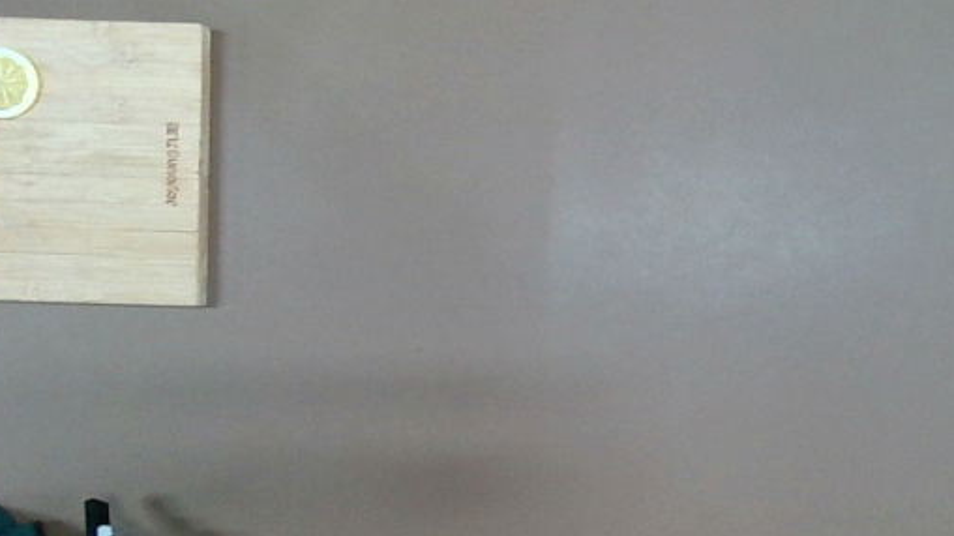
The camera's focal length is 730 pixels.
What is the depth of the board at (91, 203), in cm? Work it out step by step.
Physical size ≈ 23.5 cm
Opposite edges: (91, 23), (91, 302)
Apparent size = 302 - 23 = 279 px
Depth = focal length · physical size / apparent size = 730 · 23.5 / 279 = 61.5 cm
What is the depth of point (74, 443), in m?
0.63
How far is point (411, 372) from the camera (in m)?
0.63
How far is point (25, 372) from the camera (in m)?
0.63
